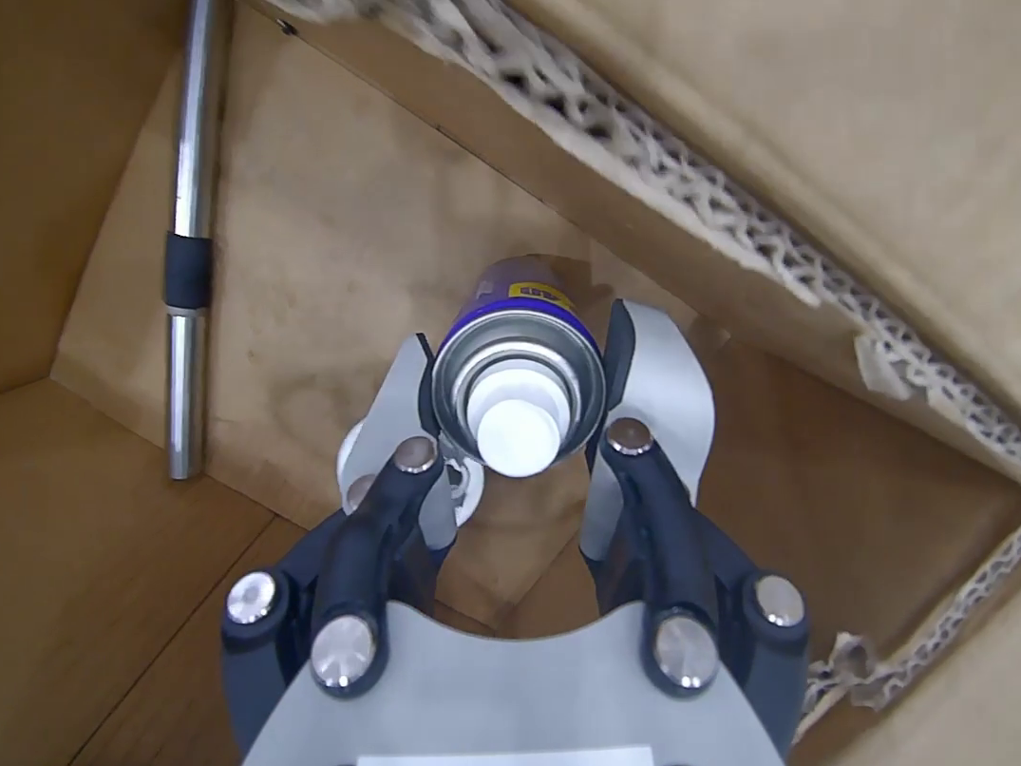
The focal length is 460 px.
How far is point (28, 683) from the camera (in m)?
0.137
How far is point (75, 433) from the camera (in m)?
0.223
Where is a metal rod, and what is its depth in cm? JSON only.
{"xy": [201, 103], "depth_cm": 19.4}
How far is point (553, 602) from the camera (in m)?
0.238
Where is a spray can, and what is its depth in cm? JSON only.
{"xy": [518, 374], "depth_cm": 9.2}
